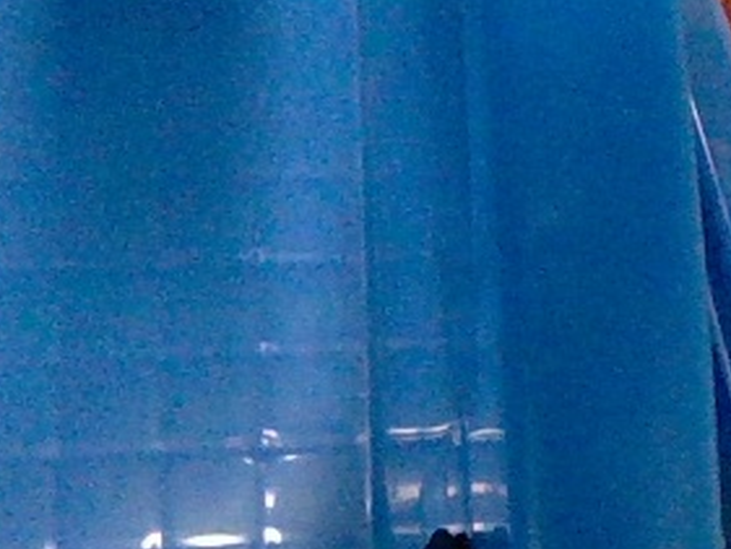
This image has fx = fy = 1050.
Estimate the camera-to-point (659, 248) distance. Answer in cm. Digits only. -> 7
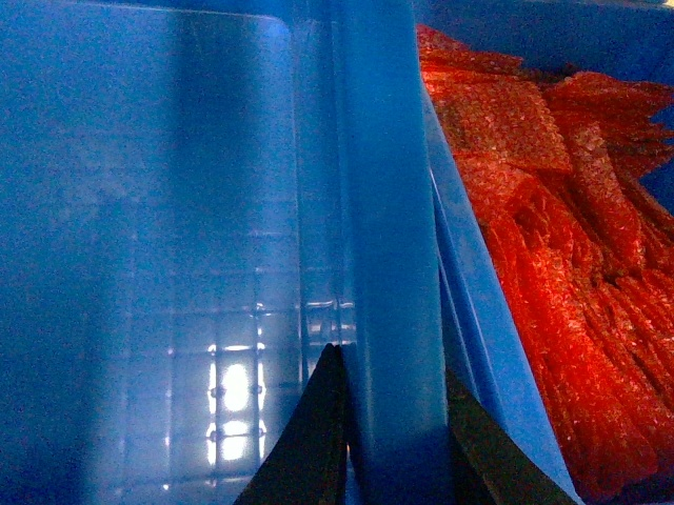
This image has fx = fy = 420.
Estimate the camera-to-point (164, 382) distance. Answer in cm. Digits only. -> 22
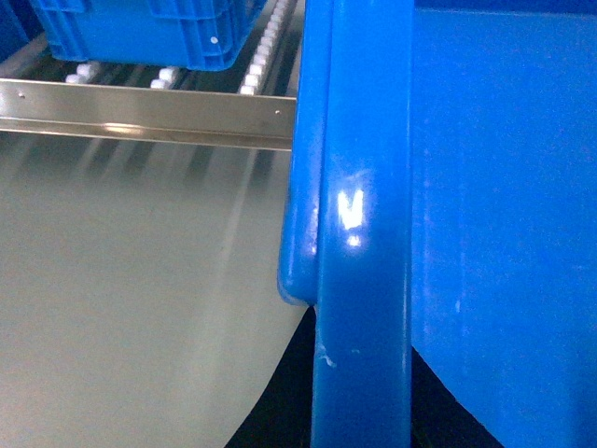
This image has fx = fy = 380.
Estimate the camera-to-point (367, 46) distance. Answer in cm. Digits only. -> 7
